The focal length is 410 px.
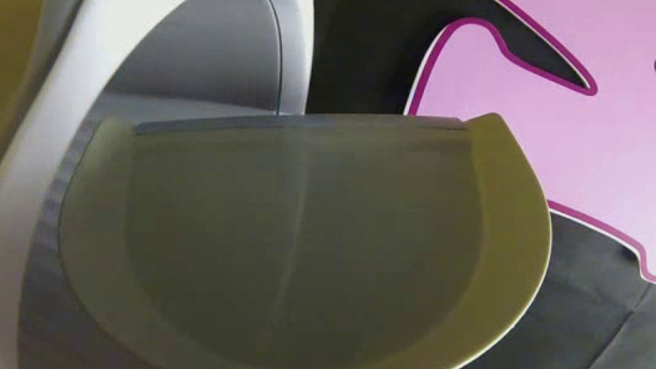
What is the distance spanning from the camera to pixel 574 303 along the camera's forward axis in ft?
1.04

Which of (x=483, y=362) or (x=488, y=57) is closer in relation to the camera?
(x=488, y=57)

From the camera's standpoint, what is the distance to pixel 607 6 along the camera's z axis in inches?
8.75

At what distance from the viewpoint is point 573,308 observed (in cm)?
31.8

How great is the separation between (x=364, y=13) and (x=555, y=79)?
157 mm

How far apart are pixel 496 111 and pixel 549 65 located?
61 millimetres

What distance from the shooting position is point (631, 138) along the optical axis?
0.25m

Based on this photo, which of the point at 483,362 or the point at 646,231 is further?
the point at 483,362

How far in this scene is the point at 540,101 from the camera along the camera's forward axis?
0.27 metres

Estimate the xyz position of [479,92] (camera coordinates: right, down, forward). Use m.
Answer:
(0.114, -0.079, 0.278)

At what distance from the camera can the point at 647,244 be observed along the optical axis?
0.27 meters

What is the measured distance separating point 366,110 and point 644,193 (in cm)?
25.2

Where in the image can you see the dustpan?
(303, 252)

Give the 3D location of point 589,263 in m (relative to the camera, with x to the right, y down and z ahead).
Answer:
(0.239, 0.077, 0.300)

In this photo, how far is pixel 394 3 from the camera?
0.905ft

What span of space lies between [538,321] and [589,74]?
26.1 centimetres

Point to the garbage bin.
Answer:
(0, 202)

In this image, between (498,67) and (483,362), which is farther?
(483,362)

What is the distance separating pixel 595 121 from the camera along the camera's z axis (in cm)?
25.7
